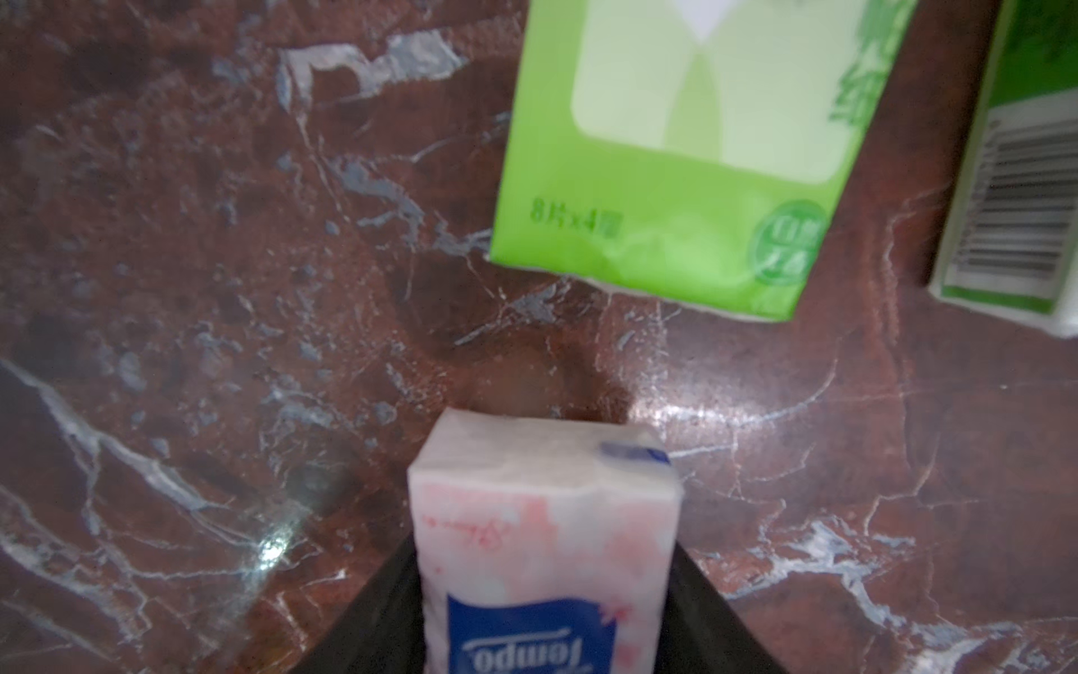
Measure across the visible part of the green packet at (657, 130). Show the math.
Real size ≈ 4.9 cm
Endpoints: (514, 107), (853, 163)
Apparent size = √((853 - 514)² + (163 - 107)²) = 344 px
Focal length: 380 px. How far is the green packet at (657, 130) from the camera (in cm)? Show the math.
Distance from the camera = focal length × real size / apparent size = 380 × 4.9 / 344 = 5.4 cm
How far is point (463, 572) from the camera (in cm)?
7.1
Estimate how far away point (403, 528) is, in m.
0.103
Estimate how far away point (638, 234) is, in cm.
5.7
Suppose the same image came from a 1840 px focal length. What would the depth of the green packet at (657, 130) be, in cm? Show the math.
Distance from the camera = focal length × real size / apparent size = 1840 × 4.9 / 344 = 26.2 cm
